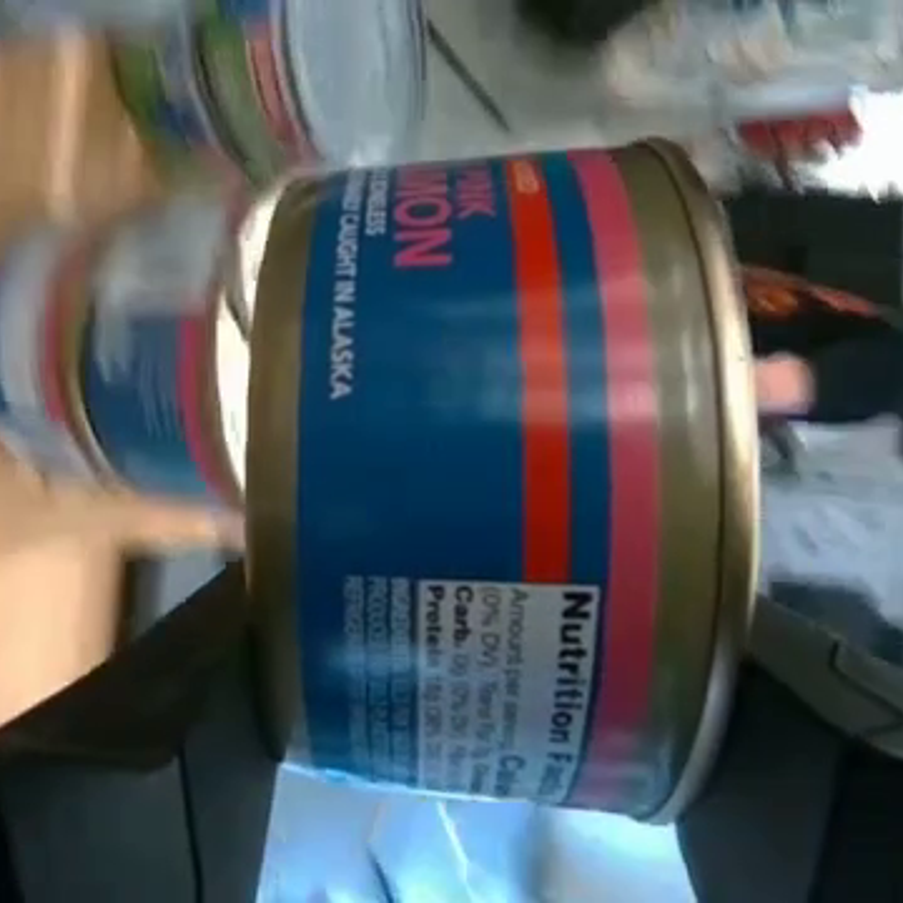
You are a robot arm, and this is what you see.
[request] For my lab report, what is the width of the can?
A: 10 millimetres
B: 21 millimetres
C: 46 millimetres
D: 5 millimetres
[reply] C
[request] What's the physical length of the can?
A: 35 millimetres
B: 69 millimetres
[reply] B
